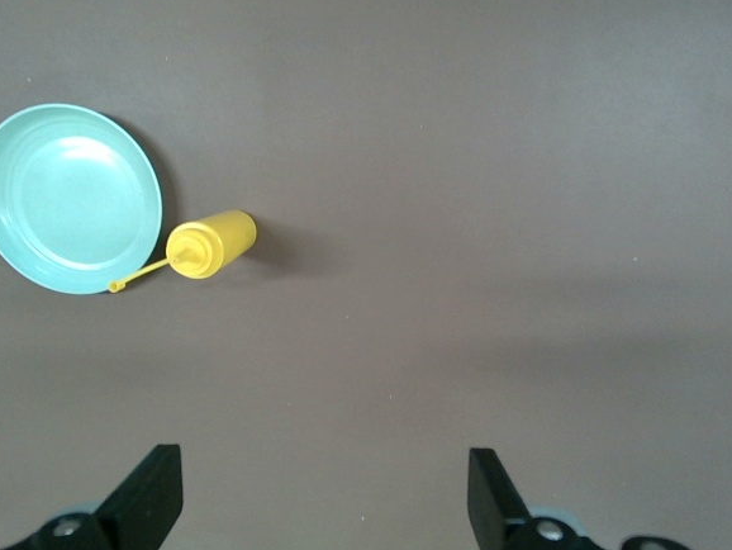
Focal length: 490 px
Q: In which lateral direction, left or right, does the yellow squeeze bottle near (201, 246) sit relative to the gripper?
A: left
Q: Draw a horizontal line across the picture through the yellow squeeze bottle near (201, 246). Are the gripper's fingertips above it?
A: no
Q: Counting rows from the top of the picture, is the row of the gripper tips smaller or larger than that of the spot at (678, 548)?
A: smaller
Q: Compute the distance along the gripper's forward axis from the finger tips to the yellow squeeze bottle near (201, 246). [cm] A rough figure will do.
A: about 24 cm
